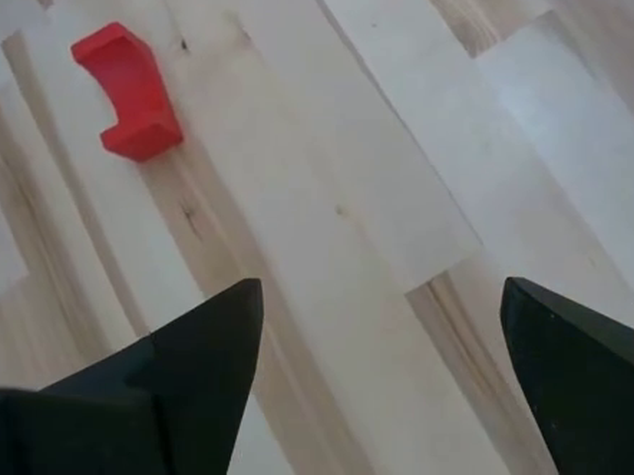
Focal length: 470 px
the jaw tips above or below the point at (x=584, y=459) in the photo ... Above
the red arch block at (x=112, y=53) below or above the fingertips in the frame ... Above
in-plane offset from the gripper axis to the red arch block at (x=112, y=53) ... Left by 0.13 m, then up by 0.05 m
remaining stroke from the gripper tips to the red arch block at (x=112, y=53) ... 0.16 m
